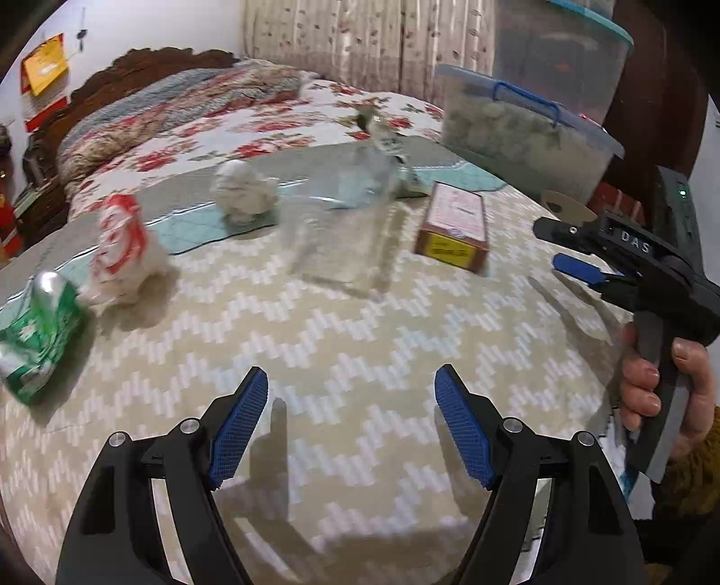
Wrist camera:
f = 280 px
camera range to the spot at pixel [203, 252]	0.205m
nearer of the spot at pixel [343, 211] and the spot at pixel [327, 177]	The spot at pixel [343, 211]
shallower of the spot at pixel [405, 386] and the spot at pixel [260, 176]	The spot at pixel [405, 386]
